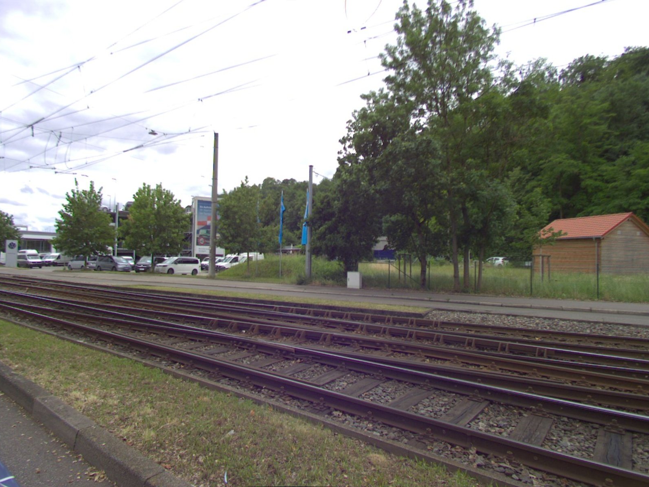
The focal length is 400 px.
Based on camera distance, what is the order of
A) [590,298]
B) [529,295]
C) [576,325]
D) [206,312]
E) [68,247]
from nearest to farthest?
[576,325], [206,312], [590,298], [529,295], [68,247]

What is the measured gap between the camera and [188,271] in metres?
42.0

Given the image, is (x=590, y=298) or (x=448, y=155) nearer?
(x=590, y=298)

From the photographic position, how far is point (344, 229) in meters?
24.7

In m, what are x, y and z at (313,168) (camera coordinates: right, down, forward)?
(-0.75, -4.84, 26.87)

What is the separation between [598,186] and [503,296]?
126ft

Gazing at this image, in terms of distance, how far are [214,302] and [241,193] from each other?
1766 centimetres

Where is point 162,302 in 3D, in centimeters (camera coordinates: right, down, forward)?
(-541, 192, 1314)

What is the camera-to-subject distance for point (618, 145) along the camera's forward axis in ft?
177

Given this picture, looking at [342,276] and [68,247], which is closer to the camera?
[342,276]

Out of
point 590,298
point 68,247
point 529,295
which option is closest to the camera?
point 590,298

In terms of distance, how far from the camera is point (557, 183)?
52508 millimetres

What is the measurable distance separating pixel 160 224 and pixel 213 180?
8.25 m

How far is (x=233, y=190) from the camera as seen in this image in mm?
31717

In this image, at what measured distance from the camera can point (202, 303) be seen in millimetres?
14306

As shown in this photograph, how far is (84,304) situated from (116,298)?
3675mm

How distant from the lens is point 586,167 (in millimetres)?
51505

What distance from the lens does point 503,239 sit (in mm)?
21679

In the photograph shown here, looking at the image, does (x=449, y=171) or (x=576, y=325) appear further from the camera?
(x=449, y=171)

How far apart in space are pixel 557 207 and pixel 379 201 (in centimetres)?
4074

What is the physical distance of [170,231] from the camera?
1403 inches

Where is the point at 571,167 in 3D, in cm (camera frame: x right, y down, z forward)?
(2893, -873, 5006)

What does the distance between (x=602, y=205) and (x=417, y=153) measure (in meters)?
40.9
